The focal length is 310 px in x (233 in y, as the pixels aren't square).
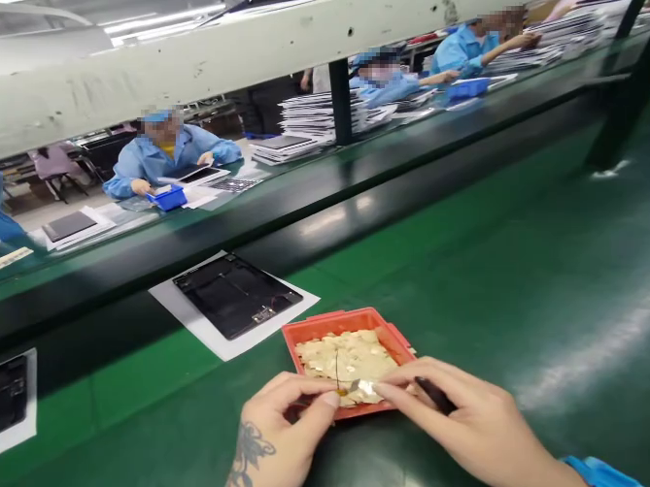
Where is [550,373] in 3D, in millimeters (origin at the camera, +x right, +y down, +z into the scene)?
(224, 181, 417)

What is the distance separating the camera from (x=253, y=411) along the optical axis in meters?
0.240

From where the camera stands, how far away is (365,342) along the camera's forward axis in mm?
440

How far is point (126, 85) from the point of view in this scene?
0.167 metres

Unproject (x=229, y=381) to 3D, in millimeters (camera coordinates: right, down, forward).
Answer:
(-126, 248, 402)

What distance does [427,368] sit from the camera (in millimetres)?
278

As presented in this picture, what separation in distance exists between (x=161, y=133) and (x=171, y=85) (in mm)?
1216

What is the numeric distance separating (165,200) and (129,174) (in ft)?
1.472

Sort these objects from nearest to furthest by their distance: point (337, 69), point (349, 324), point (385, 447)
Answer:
point (385, 447) < point (349, 324) < point (337, 69)

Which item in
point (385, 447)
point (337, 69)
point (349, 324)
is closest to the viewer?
point (385, 447)

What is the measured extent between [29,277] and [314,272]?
806 millimetres

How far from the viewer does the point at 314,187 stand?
4.140 ft

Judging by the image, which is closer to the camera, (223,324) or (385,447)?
(385,447)

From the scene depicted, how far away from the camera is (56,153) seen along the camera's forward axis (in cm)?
306.0

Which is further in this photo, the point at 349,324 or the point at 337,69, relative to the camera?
the point at 337,69

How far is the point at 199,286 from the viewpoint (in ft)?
1.923

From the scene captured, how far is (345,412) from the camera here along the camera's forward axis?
1.168 ft

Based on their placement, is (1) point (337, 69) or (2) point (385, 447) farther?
(1) point (337, 69)

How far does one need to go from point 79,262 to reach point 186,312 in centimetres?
56.1

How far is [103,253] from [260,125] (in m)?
4.399

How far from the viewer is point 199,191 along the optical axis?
1.031 m

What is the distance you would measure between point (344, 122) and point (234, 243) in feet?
2.604

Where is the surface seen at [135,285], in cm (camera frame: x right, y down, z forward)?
(-41.4, 12.8, 60.3)
